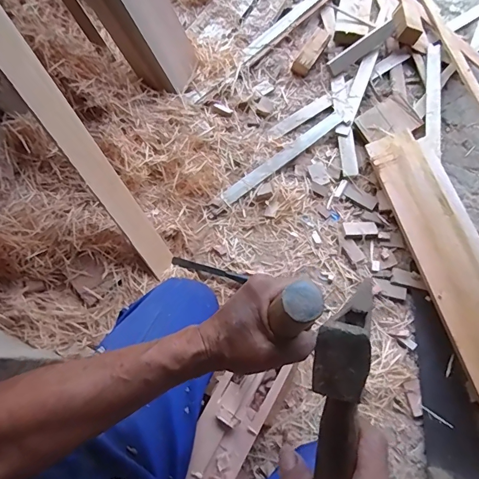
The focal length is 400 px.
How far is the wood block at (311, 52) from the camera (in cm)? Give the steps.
Edge pixels: (325, 30), (295, 74)
Physical span ≈ 12.8 cm
Span in the image = √((325 - 295)² + (74 - 30)²) = 53 px
Depth = focal length · physical span / span in the image = 400 · 12.8 / 53 = 96.6 cm
